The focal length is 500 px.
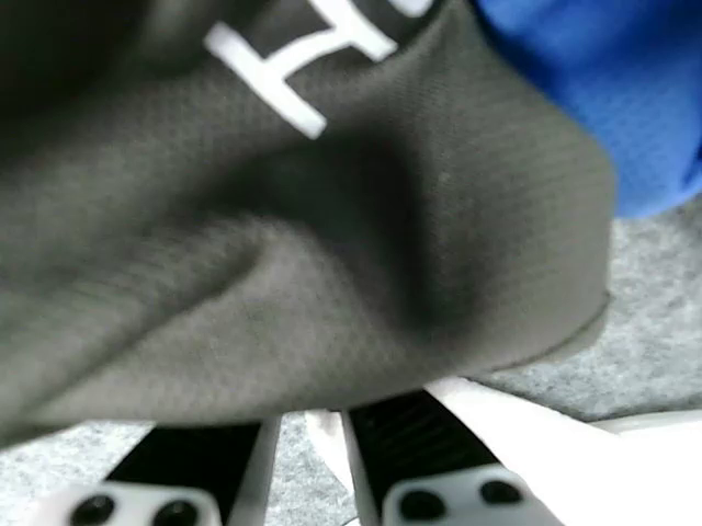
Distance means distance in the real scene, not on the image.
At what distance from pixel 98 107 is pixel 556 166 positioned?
0.063 meters

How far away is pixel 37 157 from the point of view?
0.061 metres

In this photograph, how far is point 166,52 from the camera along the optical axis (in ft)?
0.221

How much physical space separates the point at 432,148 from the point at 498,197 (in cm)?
1.2

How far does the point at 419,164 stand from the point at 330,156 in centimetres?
1.3

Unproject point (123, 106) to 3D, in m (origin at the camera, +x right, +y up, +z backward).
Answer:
(-0.027, 0.019, -0.065)

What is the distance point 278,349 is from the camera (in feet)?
0.223

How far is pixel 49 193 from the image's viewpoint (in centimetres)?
6.2

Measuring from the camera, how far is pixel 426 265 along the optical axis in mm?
71

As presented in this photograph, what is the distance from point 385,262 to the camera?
7.2cm

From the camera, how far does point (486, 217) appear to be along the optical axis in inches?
2.77

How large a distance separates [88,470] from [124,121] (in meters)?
0.130

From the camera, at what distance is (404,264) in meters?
0.072

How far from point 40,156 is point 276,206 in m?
0.029

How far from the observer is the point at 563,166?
7.2 cm

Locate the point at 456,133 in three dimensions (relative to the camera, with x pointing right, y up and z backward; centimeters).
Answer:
(1.7, 1.8, -7.1)

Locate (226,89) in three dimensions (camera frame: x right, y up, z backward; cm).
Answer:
(-1.5, 2.3, -6.9)
